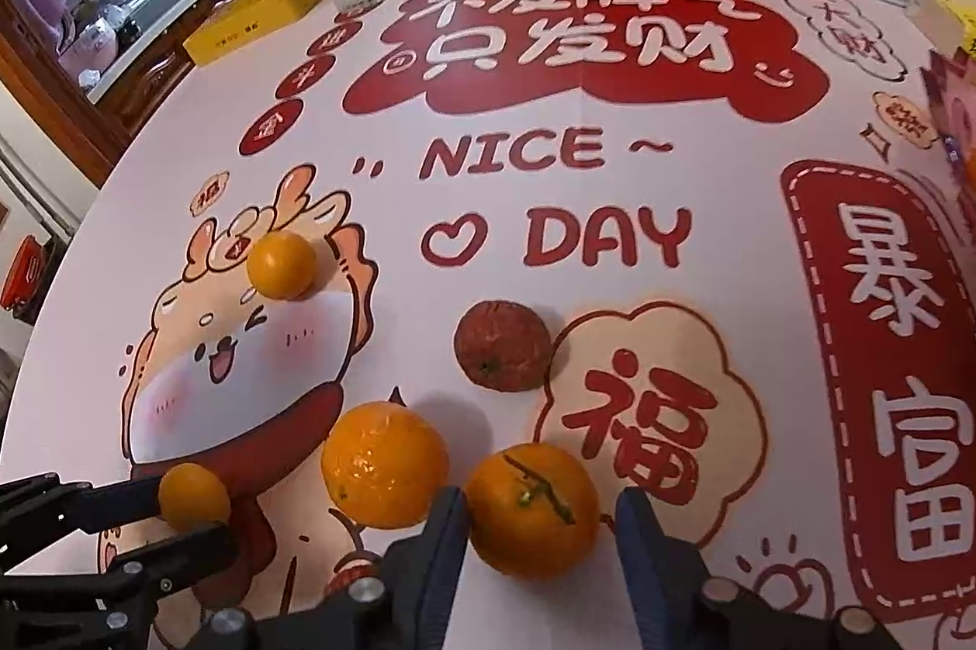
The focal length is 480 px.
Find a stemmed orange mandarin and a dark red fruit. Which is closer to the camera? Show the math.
Stemmed orange mandarin: at (531, 508), depth ≈ 11.6 cm
Dark red fruit: at (503, 344), depth ≈ 14.7 cm
Depths: 11.6 < 14.7
Closer: stemmed orange mandarin
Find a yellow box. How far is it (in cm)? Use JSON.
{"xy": [253, 15], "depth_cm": 35.0}
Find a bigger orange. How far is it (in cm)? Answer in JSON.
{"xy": [385, 465], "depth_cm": 12.6}
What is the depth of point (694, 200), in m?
0.187
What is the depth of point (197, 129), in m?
0.305
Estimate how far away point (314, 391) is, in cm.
17.8
